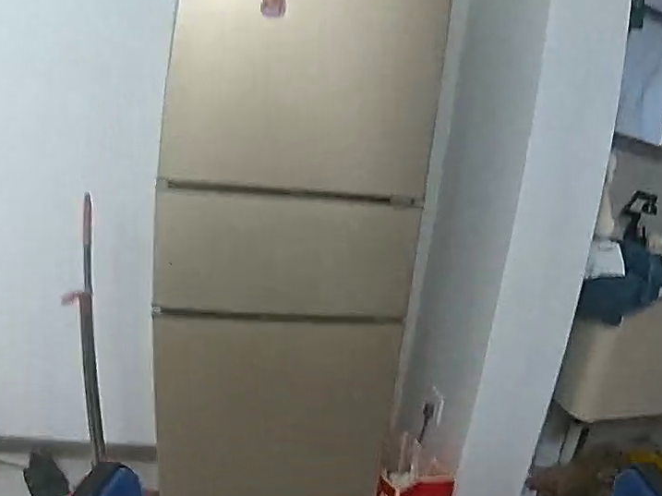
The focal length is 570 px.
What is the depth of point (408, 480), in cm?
142.4
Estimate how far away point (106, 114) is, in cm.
132.8
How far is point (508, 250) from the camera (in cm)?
130.2
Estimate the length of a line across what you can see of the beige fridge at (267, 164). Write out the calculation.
Real size ≈ 51.1 cm
Endpoints: (160, 149), (425, 187)
Apparent size = √((425 - 160)² + (187 - 149)²) = 268 px
